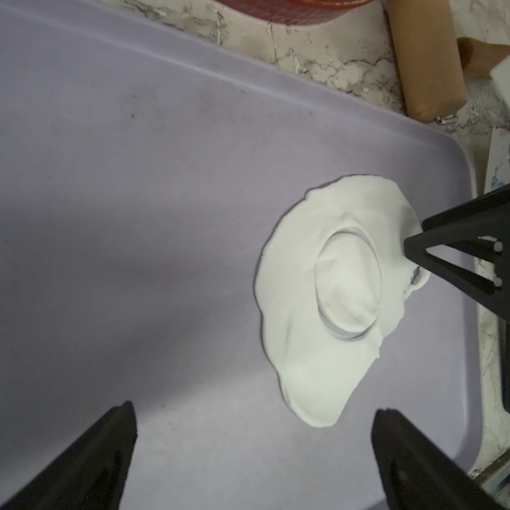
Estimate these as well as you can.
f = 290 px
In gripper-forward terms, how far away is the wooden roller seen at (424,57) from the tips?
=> 19.6 centimeters.
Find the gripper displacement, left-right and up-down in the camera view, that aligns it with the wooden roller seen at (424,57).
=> Right by 13.0 centimeters / up by 11.9 centimeters.
